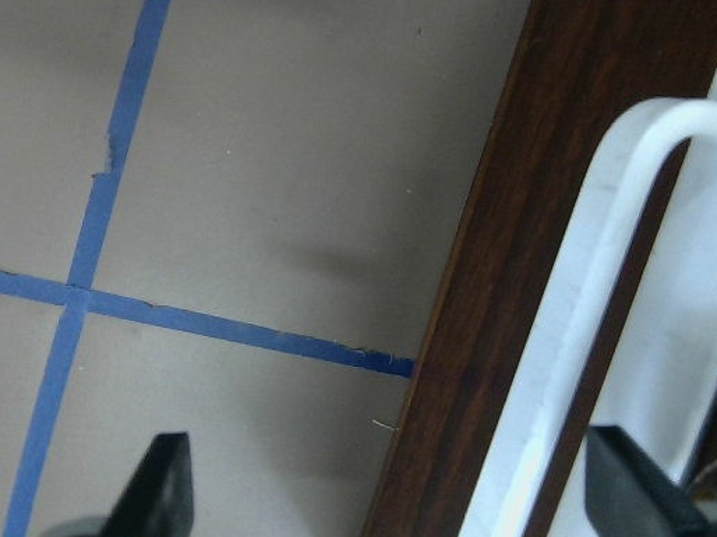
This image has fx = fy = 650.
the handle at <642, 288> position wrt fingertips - Right by 6.3 centimetres; up by 3.9 centimetres; forward by 0.1 centimetres.
